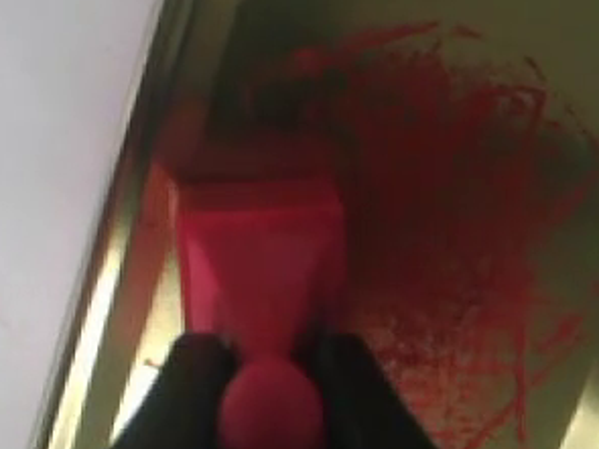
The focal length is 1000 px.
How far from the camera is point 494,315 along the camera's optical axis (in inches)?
5.92

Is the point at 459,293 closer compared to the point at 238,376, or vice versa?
the point at 238,376

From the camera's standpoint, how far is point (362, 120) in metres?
0.140

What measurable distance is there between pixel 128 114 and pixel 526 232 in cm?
5.9

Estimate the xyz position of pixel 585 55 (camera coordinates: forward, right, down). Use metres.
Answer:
(0.138, 0.039, -0.023)

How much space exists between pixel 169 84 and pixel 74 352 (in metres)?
0.042

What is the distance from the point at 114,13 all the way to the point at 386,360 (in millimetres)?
65

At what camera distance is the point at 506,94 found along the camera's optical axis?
140mm

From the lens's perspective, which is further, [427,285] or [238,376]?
[427,285]

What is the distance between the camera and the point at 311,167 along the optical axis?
0.142 m

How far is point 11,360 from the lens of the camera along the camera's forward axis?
5.94 inches

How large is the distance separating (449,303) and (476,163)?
0.070 ft

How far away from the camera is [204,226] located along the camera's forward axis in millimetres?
124

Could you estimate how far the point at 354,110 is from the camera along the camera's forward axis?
140mm

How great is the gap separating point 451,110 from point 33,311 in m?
0.068

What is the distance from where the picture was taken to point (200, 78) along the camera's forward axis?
5.36 inches

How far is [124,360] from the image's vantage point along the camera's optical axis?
0.488 feet

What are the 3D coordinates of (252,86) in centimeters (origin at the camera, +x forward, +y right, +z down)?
(13.8, -0.6, -1.9)

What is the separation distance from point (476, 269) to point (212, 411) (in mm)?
61

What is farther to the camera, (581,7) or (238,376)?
(581,7)

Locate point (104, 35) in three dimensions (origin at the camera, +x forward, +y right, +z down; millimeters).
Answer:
(136, -27, -26)
